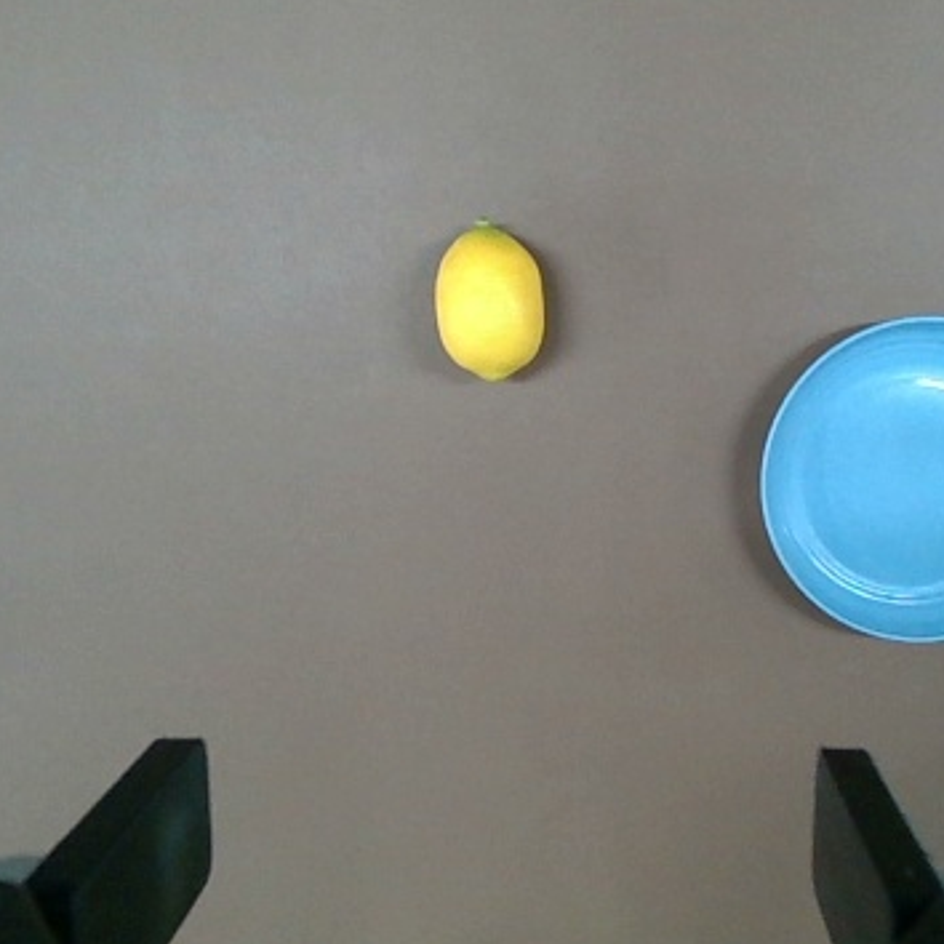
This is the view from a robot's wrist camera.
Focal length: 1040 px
Input: Let me know the depth of the lemon seen at (492, 305). Use cm.
Output: 57.9 centimetres
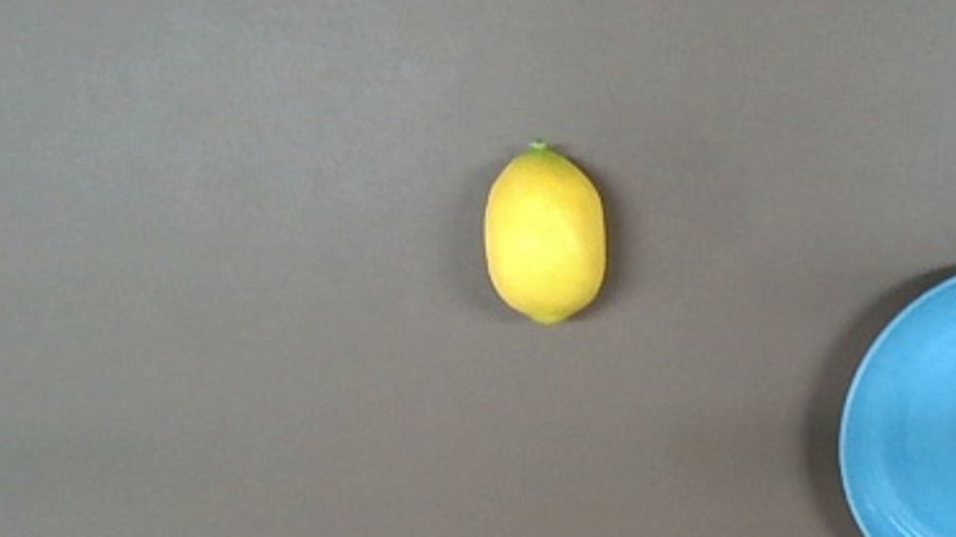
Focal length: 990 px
Input: Let me know the depth of the lemon seen at (543, 221). Use cm.
Output: 48.9 centimetres
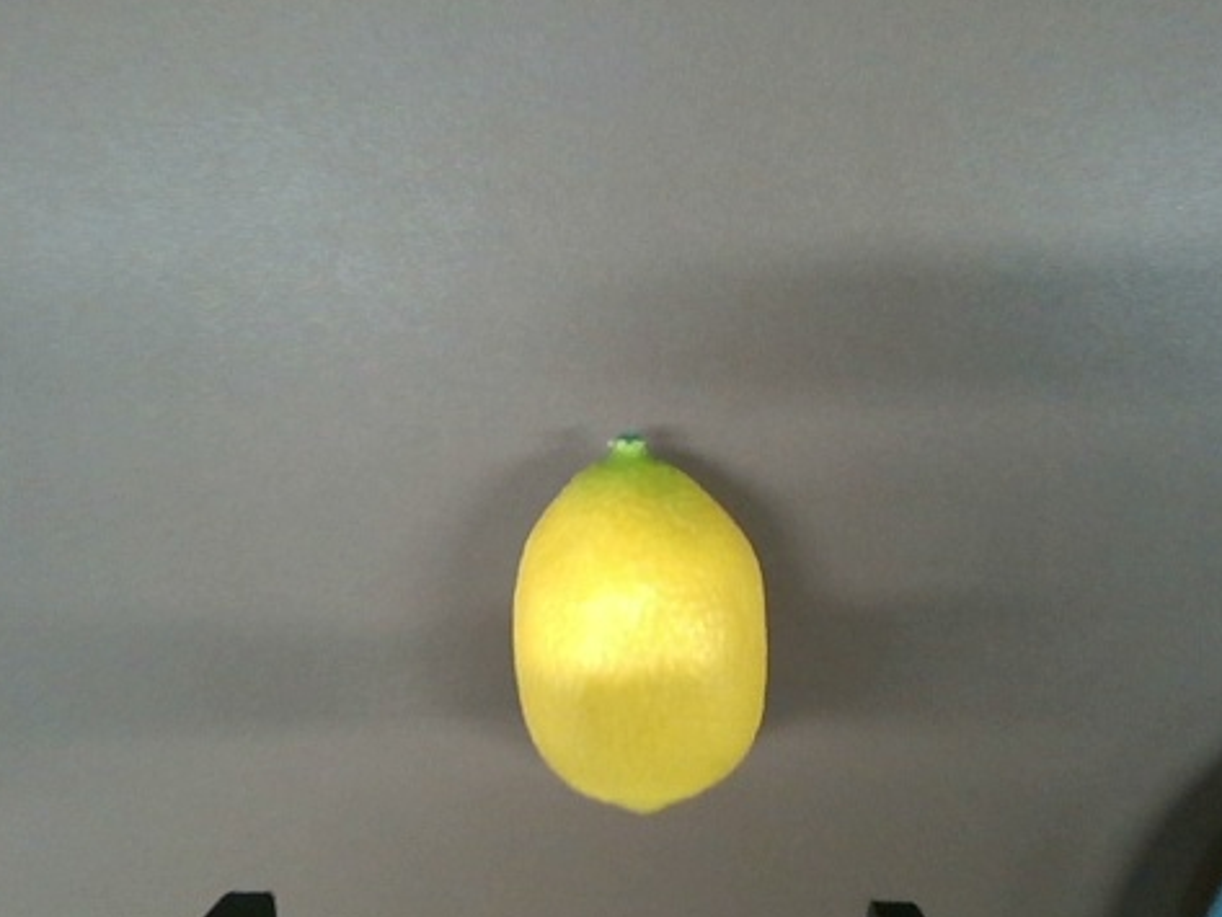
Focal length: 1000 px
Input: Let me know the depth of the lemon seen at (642, 592). Use cm.
Output: 22.0 centimetres
